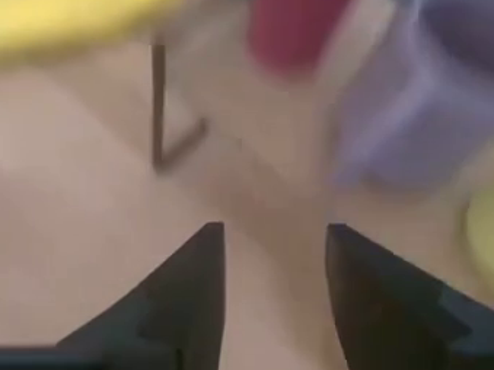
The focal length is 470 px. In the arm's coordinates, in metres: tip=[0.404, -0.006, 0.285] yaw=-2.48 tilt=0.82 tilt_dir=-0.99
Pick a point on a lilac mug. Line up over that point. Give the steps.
Lilac mug: pixel (439, 89)
Spot straight below the gripper: (222, 355)
Gap right in the picture: about 0.086 m
Gap up in the picture: about 0.099 m
Picture right, in the arm's axes = (cos(yaw), sin(yaw)) = (cos(-2.48), sin(-2.48)) = (-0.789, -0.614)
Picture up, in the arm's axes = (-sin(yaw), cos(yaw)) = (0.614, -0.789)
Move = gap right * picture right + gap up * picture up = 0.086 * (-0.789, -0.614) + 0.099 * (0.614, -0.789) = (-0.007, -0.131) m
Target = tip + move = (0.404, -0.006) + (-0.007, -0.131) = (0.397, -0.137) m
Length of the move = sqrt((-0.007)^2 + (-0.131)^2) = 0.131 m
Lined up before moving (within 0.02 m)? 0.131 >= 0.02, so no
